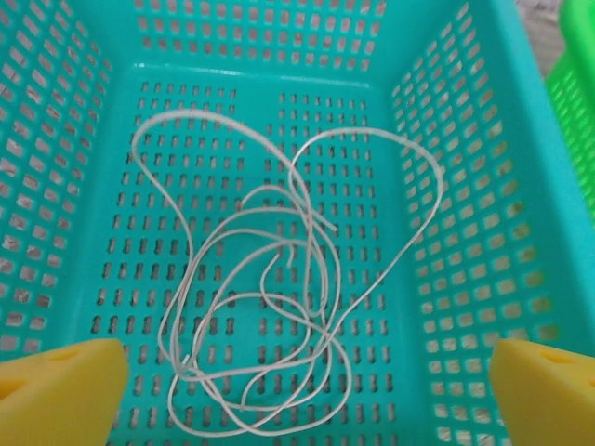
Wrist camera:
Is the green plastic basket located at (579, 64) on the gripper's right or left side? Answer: Right
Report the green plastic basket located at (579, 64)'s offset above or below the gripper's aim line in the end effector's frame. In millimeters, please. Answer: 65mm up
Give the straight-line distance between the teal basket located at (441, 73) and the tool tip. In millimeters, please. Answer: 197mm
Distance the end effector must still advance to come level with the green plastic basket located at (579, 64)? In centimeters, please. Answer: 15cm
